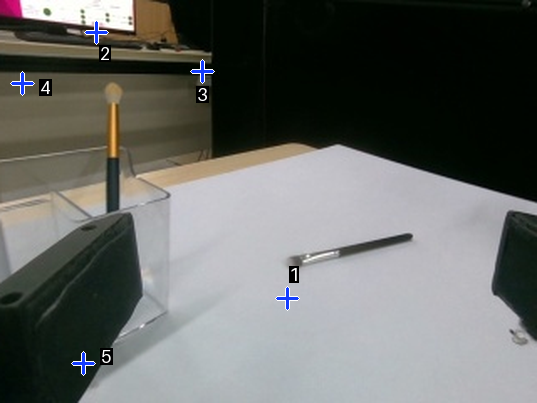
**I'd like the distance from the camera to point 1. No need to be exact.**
about 1 ft

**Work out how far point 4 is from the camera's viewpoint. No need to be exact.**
about 4 ft

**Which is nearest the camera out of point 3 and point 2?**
point 3

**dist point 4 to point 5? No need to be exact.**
about 5 ft

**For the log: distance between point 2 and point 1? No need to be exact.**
about 6 ft

